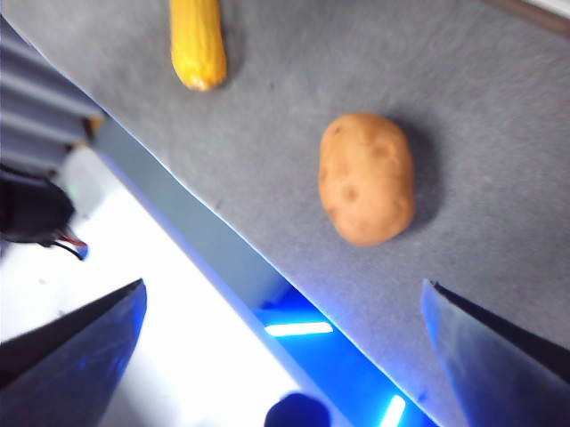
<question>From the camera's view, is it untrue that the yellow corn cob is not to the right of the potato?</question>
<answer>no</answer>
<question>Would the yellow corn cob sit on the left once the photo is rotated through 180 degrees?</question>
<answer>no</answer>
